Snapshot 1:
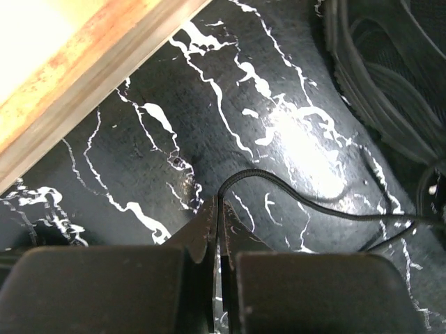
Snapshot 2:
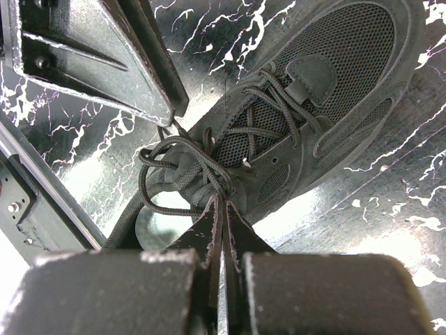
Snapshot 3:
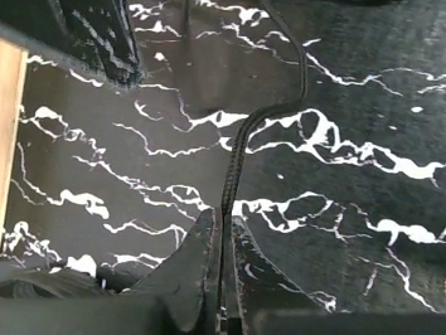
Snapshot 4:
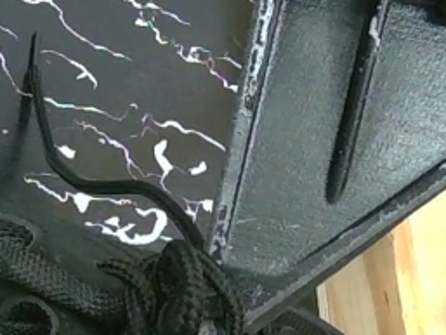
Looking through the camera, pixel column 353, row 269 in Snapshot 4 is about 33.2 cm away.
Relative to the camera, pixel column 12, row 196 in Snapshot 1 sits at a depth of 19.8 cm.
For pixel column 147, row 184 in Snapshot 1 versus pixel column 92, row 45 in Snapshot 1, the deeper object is pixel column 147, row 184 in Snapshot 1.
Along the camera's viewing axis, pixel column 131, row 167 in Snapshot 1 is 19.6 cm out.
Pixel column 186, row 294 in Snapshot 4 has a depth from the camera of 13.3 cm.
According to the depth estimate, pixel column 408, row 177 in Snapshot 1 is 20.1 cm from the camera.
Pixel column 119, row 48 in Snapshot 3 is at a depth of 17.5 cm.
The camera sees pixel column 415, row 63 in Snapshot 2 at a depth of 15.9 cm.
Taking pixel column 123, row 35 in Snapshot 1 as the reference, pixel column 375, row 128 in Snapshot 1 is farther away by 5.2 cm.
